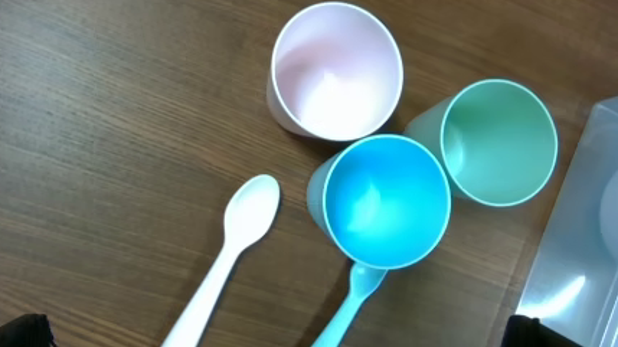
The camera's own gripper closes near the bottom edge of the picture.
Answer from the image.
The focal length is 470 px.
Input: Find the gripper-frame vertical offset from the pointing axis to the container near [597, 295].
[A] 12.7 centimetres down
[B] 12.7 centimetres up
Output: A
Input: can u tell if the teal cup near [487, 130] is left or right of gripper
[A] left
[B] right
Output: B
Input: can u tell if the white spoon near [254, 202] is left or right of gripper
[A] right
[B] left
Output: B
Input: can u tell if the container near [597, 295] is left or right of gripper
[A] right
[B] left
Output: A
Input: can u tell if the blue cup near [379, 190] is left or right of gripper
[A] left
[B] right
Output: B
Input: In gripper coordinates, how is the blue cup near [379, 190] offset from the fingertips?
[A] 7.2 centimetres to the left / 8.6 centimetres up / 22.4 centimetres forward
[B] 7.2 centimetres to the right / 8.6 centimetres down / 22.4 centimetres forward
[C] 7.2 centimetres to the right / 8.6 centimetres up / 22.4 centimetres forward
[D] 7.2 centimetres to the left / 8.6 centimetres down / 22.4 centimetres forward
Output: B
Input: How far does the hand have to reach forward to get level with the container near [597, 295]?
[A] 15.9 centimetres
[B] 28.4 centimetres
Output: A
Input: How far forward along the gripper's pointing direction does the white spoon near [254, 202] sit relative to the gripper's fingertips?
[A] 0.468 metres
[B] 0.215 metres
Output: B
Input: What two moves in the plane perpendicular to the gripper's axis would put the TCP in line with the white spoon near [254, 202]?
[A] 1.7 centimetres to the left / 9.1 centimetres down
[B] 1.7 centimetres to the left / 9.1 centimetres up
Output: A
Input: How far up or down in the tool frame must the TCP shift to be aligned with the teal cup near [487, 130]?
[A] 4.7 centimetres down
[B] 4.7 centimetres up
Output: A
